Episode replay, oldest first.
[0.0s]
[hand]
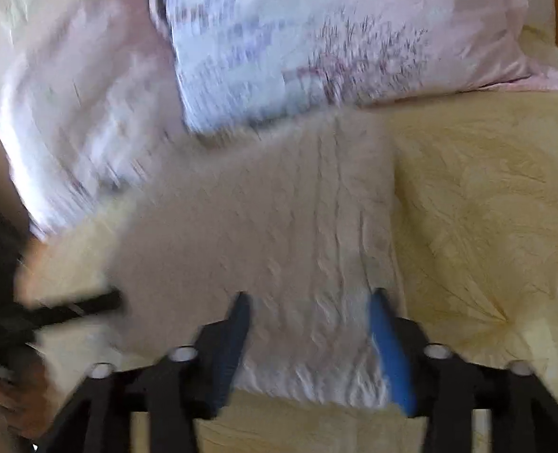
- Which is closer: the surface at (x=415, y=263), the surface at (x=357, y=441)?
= surface at (x=357, y=441)
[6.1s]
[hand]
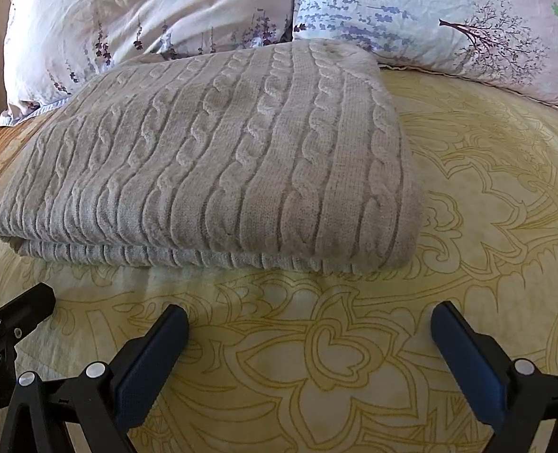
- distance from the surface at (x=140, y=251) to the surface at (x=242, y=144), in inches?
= 2.8
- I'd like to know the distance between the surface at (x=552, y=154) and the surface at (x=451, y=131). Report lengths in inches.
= 4.4
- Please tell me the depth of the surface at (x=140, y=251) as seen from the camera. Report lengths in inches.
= 5.3
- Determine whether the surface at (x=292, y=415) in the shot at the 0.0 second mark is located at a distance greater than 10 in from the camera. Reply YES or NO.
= NO
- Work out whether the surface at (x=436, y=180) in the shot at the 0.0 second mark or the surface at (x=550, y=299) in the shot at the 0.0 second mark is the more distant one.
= surface at (x=436, y=180) in the shot at the 0.0 second mark
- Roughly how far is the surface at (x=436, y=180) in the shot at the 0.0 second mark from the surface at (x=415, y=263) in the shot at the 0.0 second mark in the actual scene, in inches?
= 2.8
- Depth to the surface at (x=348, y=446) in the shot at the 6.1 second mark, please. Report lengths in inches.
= 3.1
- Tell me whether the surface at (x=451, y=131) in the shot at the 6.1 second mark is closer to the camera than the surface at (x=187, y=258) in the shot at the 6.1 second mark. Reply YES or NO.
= NO
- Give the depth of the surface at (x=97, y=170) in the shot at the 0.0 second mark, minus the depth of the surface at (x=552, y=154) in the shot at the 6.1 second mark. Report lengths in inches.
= 9.0
